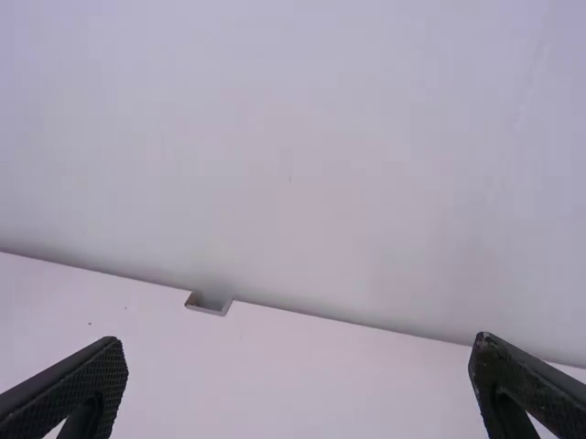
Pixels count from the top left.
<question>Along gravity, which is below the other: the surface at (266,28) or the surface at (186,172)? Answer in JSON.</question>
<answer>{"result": "surface at (186,172)"}</answer>
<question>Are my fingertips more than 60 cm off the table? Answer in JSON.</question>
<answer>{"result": false}</answer>
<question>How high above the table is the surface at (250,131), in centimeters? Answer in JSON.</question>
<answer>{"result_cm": 24.9}</answer>
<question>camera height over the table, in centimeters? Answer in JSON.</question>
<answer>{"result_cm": 40.1}</answer>
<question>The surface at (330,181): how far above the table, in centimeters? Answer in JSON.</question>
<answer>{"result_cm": 20.0}</answer>
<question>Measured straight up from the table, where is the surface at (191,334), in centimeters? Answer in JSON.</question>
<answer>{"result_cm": 0.0}</answer>
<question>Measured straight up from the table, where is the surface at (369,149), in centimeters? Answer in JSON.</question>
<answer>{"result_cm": 24.3}</answer>
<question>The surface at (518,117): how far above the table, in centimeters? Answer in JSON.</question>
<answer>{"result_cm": 28.9}</answer>
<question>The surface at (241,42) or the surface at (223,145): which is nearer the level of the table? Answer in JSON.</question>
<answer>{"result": "surface at (223,145)"}</answer>
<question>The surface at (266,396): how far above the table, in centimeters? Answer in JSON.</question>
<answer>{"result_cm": 0.0}</answer>
